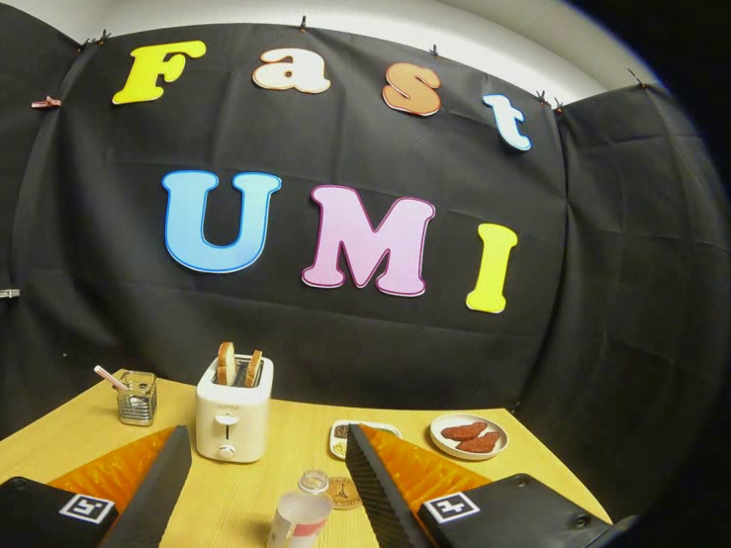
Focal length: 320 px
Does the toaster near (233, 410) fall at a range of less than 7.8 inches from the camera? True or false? False
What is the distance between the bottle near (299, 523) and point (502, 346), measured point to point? Approximately 38.2 inches.
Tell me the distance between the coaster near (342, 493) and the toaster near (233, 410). Best guess: 9.6 inches.
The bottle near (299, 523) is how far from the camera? 8.7 inches.
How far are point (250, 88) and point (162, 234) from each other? I'd say 22.1 inches.
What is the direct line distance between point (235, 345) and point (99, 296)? Approximately 16.4 inches.
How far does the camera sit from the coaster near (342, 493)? The depth is 16.1 inches.
